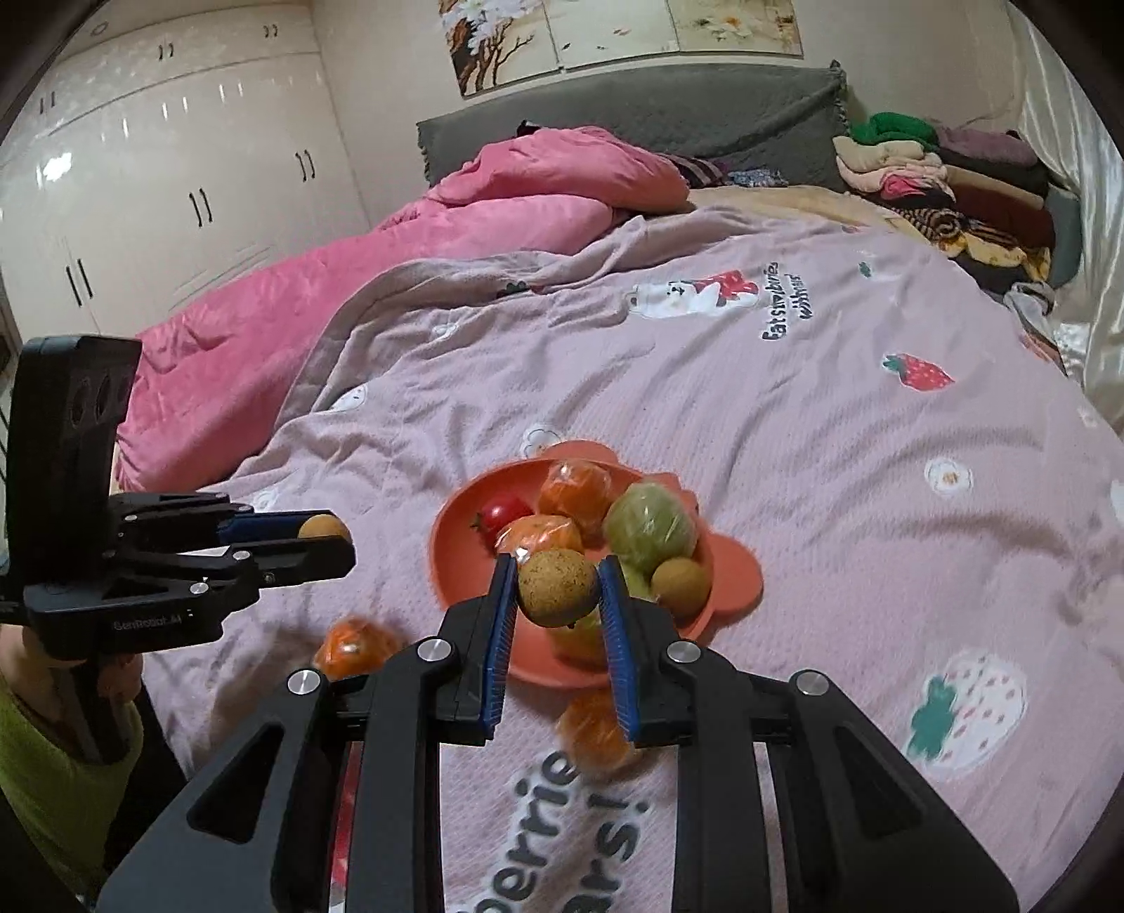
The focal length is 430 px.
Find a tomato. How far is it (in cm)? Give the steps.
Position in the image: (505, 508)
Edge pixels: (481, 534), (519, 498)
Apparent span = √((519 − 481)² + (534 − 498)²) = 52 px
Actual span ≈ 2.9 cm
Depth = focal length × actual span / apparent span = 430 × 2.9 / 52 = 24.0 cm
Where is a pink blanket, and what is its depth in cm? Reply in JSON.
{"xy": [216, 372], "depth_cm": 37.4}
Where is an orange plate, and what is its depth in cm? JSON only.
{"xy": [462, 565], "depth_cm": 22.3}
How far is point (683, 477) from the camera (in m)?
0.247
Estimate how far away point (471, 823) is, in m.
0.129
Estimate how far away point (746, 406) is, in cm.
27.4
